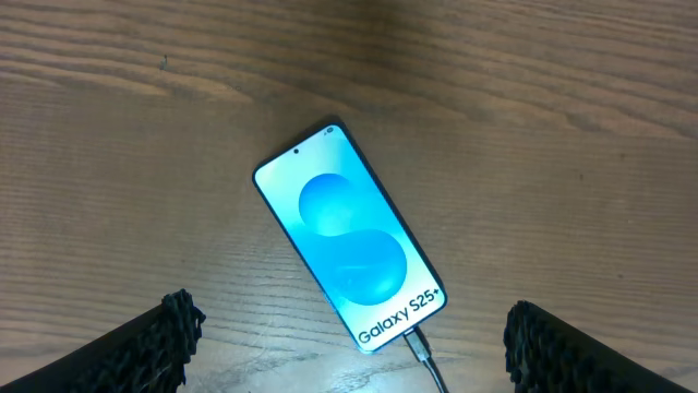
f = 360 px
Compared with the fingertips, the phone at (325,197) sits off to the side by 1.8 centimetres to the left.
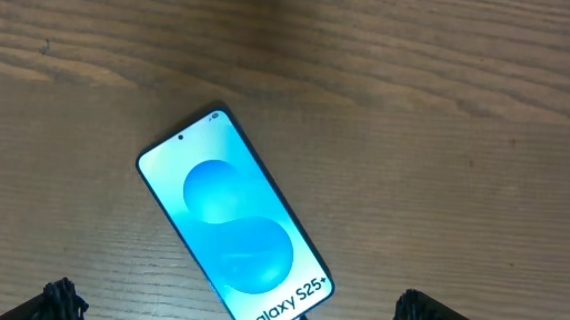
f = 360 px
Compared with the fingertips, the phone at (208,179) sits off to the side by 2.0 centimetres to the left.
